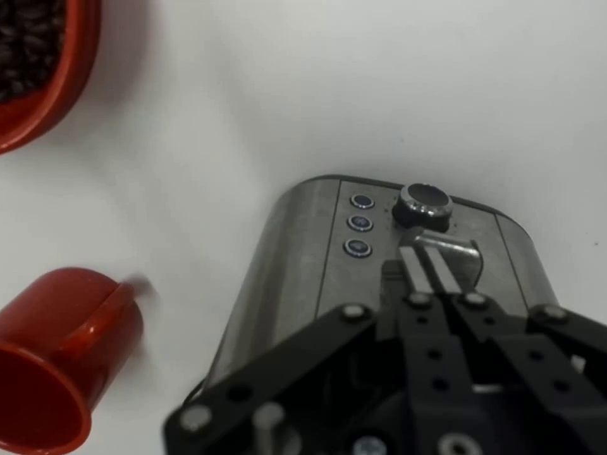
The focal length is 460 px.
Give a pixel on a round knob, and its distance along the optical axis in centimetres. <425, 198>, 20 cm
Give a pixel on the red mug, and its distance along the optical axis in centimetres. <40, 354>, 25 cm
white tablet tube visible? No.
